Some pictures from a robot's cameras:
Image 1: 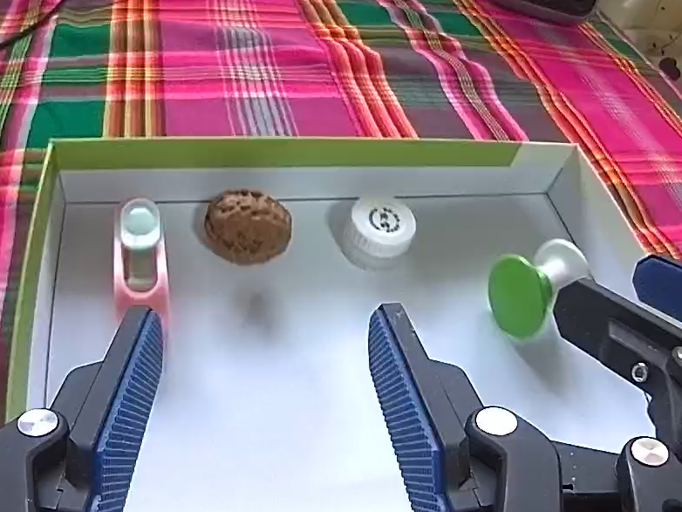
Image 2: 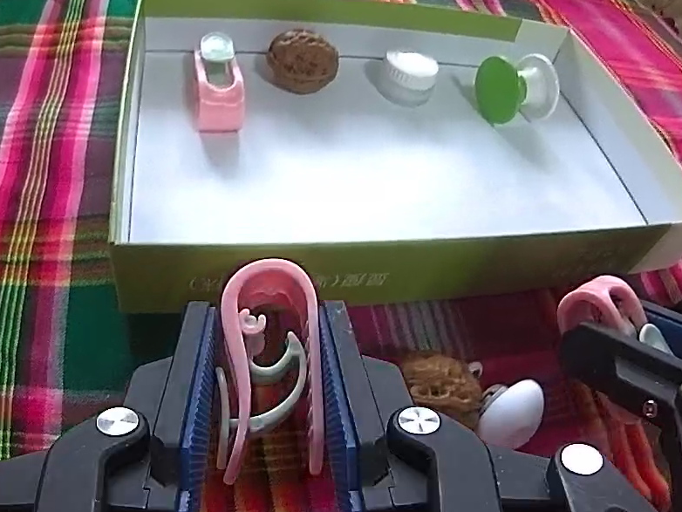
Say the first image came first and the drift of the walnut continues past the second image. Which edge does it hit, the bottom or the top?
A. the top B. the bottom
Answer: A
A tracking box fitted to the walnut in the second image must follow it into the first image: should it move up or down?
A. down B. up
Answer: A
